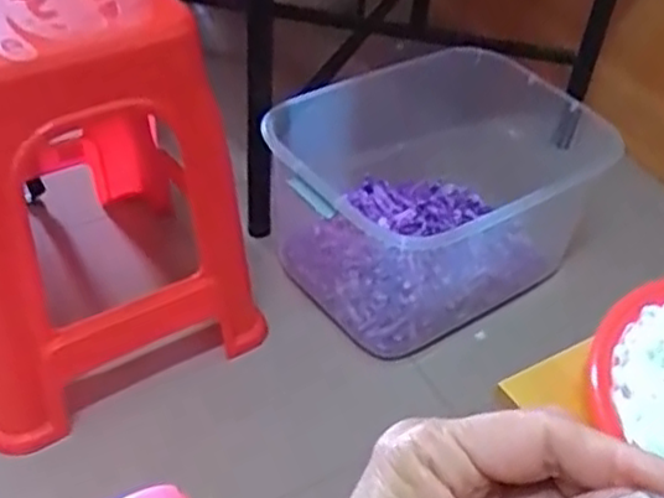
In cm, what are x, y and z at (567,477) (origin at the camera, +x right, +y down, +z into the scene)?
(7.0, 6.7, 23.4)

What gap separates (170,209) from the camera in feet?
4.41

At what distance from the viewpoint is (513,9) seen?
1562 millimetres

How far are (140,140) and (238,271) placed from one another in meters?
0.29

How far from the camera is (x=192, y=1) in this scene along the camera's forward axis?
156.7cm

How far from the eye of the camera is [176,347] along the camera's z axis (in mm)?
1127

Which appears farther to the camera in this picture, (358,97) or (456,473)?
(358,97)

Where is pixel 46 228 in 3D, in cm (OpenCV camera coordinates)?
(-45.5, -3.1, 133.1)

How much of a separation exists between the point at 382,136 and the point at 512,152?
282 mm

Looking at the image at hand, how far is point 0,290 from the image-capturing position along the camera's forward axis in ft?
3.67

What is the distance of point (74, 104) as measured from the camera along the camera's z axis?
846 millimetres

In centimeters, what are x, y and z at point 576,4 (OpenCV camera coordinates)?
(44.2, -43.9, 150.3)

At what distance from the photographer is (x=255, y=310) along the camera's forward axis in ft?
3.59

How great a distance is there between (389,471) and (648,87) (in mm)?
1259

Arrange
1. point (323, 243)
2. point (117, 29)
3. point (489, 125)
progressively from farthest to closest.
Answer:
point (489, 125)
point (323, 243)
point (117, 29)

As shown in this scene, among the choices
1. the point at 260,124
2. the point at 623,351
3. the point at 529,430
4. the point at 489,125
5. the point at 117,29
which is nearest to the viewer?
the point at 529,430

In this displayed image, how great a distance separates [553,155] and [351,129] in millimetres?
448

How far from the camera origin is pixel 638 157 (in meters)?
1.40

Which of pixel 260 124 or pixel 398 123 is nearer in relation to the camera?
pixel 260 124

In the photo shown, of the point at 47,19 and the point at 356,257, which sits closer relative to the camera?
the point at 47,19

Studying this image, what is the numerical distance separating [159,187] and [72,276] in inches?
9.80

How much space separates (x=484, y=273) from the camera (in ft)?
3.76

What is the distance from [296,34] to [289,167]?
12.46 inches
